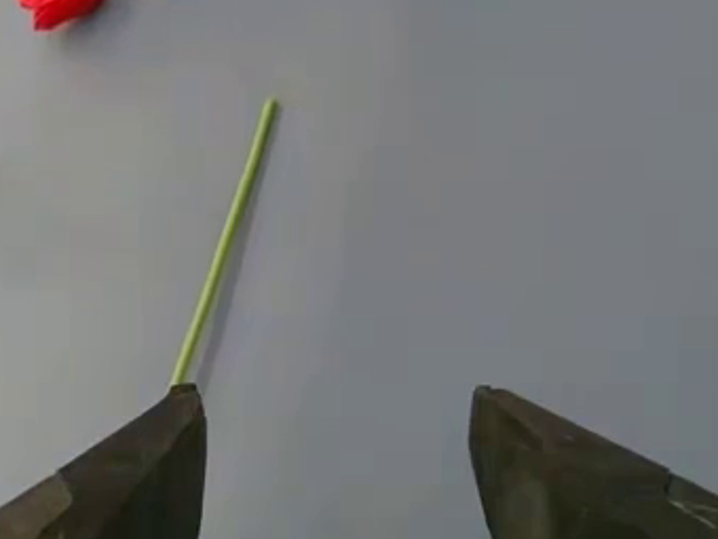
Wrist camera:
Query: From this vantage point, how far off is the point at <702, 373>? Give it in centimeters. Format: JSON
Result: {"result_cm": 21.5}
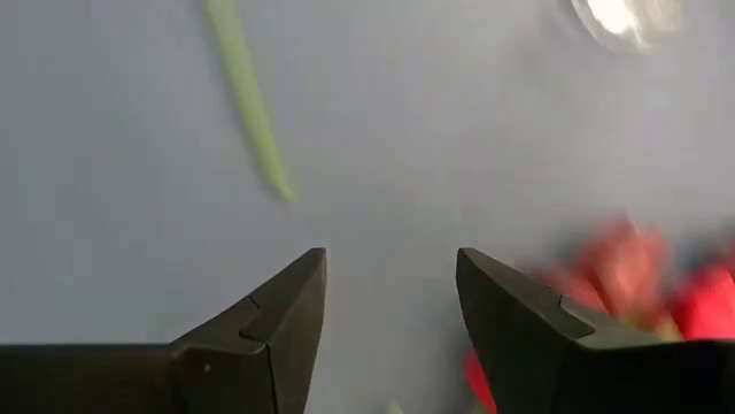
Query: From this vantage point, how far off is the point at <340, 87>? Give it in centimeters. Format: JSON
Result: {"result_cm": 18.7}
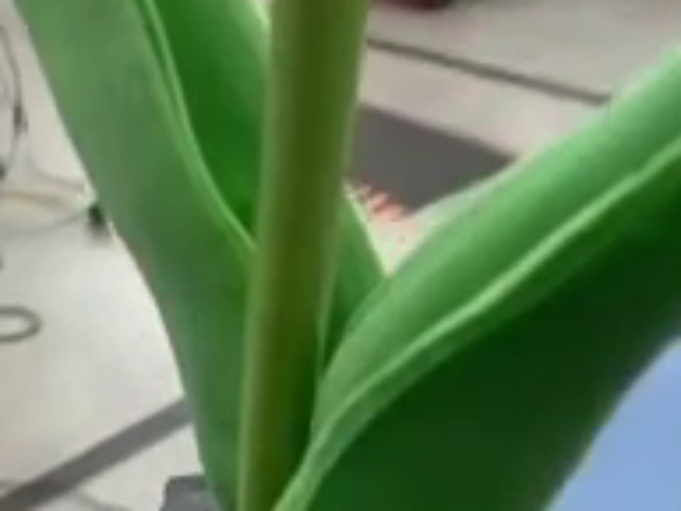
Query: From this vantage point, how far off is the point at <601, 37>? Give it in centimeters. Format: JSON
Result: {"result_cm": 392.5}
